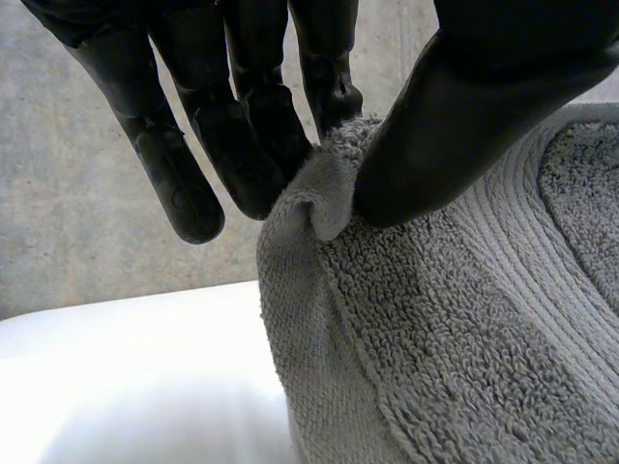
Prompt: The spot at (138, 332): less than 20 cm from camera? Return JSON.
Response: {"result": false}

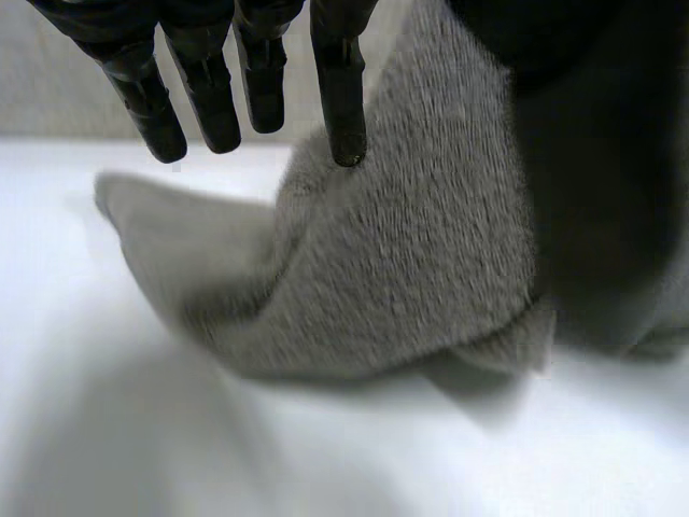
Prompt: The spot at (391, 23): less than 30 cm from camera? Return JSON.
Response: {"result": false}

